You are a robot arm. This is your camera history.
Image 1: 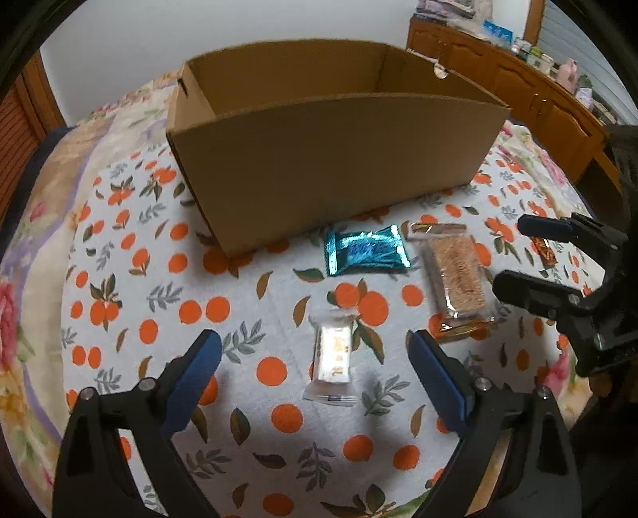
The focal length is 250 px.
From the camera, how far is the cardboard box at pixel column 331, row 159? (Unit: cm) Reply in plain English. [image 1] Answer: 14.7 cm.
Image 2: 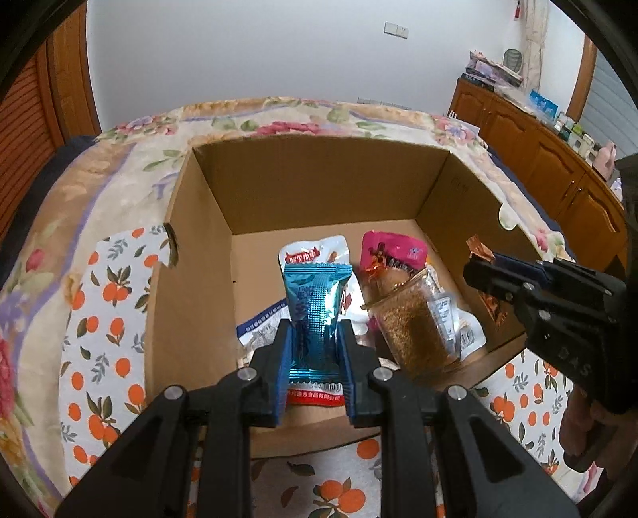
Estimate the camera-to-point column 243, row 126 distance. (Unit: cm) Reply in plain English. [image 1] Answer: Looks like 10.2 cm.
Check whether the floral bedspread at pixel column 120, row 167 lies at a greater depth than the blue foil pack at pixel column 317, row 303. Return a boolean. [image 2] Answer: true
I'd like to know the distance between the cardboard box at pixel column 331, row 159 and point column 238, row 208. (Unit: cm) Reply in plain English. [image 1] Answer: I'd say 6.8 cm.
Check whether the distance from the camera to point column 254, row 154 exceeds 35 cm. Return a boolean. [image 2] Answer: false
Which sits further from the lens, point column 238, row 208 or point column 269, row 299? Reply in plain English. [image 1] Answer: Point column 269, row 299 is further away.
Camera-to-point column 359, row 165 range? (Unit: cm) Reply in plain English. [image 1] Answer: Its depth is about 16.1 cm.
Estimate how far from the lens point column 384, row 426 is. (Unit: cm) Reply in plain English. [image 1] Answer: I'd say 13.8 cm.
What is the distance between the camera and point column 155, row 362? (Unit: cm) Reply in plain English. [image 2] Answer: That's 8.7 cm.
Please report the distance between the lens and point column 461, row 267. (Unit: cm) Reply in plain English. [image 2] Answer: The depth is 27.5 cm.
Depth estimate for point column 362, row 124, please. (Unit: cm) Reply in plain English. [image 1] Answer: 12.9 cm, roughly.
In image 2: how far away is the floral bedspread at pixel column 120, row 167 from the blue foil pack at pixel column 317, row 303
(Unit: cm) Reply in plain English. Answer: Close to 57.4 cm.
